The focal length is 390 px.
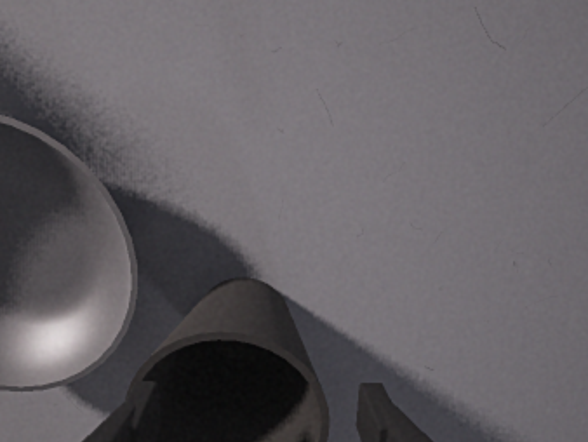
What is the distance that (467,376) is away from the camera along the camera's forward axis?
0.756 ft

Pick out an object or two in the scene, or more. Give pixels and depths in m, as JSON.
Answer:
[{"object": "cup", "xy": [235, 399], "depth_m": 0.189}]

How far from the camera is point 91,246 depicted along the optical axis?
20.0 centimetres

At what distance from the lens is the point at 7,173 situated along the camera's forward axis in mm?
189

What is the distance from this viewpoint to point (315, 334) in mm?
221

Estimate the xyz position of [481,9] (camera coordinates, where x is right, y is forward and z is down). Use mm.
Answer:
(81, 193, -91)

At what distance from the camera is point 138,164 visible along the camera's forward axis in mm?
197

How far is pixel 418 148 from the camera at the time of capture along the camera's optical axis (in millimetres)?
203

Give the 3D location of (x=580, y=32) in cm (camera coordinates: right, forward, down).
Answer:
(12.6, 19.7, -8.1)

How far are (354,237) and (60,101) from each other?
0.161 meters

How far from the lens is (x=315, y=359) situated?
0.224 meters

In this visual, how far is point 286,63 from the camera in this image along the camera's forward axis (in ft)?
0.631

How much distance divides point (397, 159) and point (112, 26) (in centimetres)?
14.8
